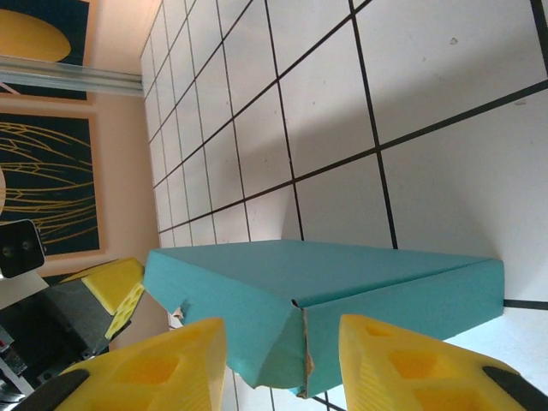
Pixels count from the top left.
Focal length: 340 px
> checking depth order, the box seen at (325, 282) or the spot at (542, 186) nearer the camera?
box seen at (325, 282)
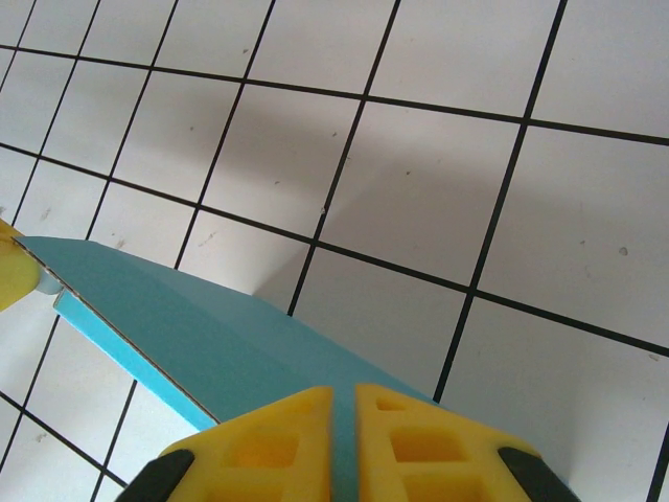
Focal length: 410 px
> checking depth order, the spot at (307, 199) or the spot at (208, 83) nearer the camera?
spot at (307, 199)
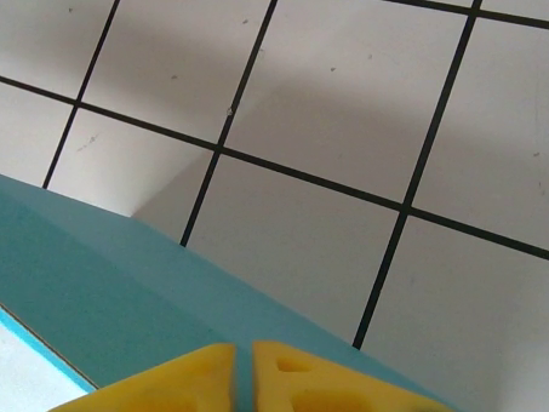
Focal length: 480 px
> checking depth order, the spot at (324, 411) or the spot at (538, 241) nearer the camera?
spot at (324, 411)
